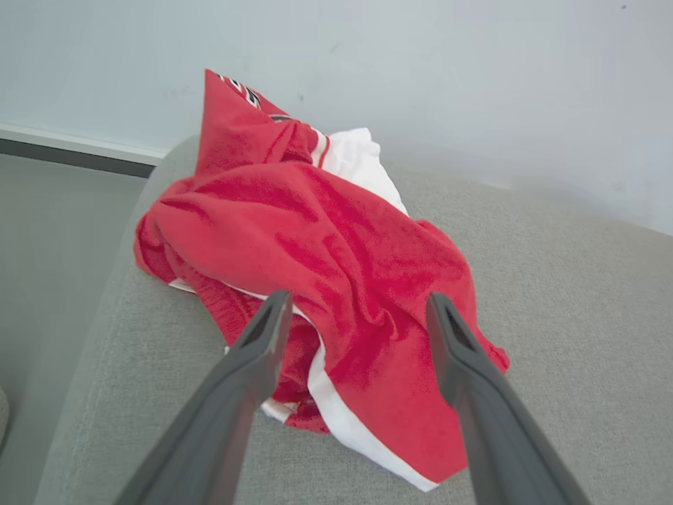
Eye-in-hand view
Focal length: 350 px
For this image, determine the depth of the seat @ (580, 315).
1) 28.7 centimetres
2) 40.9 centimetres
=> 1
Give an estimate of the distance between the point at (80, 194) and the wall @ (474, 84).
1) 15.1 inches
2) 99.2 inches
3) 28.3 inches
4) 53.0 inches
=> 3
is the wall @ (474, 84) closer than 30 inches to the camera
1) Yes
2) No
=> 1
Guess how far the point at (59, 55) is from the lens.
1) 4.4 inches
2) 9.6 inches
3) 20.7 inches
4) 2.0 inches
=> 3
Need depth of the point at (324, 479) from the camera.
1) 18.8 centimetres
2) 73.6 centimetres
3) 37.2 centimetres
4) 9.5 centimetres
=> 1
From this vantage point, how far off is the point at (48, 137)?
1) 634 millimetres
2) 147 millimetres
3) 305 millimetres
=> 1
